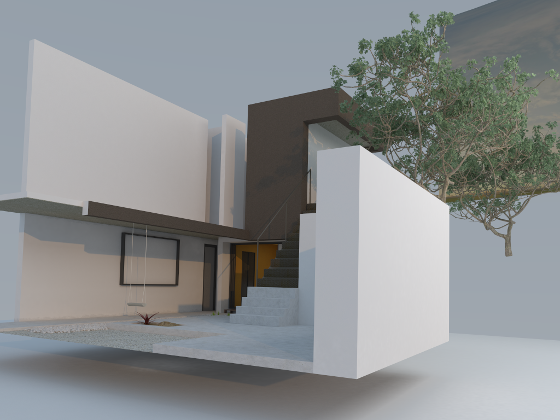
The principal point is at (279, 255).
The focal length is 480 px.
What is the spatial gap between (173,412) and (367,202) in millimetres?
3361

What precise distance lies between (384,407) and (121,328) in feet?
16.7

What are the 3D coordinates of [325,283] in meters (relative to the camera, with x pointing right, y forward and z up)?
(0.48, 5.03, -0.29)

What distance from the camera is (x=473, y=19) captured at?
22.2 meters

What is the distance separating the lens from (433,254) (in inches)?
295

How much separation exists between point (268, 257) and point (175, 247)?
145 inches

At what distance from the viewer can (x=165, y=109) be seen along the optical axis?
519 inches

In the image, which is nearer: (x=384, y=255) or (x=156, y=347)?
(x=384, y=255)

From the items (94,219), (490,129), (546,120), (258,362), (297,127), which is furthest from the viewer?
(546,120)

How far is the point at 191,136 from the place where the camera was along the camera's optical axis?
46.1ft

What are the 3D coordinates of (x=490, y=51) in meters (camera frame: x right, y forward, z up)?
(9.41, 21.54, 9.10)

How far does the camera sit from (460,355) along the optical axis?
1116cm

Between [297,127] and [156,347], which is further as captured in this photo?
[297,127]

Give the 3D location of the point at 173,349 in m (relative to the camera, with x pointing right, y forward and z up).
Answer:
(-1.34, 6.07, -1.18)

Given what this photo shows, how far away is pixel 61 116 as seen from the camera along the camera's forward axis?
34.4ft

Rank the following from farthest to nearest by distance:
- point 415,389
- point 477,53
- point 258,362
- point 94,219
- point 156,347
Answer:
point 477,53 > point 94,219 > point 415,389 > point 156,347 > point 258,362

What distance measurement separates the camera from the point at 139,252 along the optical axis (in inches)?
484

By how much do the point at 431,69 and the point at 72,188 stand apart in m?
7.81

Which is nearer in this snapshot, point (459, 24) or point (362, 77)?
point (362, 77)

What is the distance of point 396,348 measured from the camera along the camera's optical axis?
19.3 feet

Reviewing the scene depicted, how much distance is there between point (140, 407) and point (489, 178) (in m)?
14.9

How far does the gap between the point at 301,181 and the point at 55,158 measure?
5700 mm

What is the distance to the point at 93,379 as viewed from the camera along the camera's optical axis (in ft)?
24.8
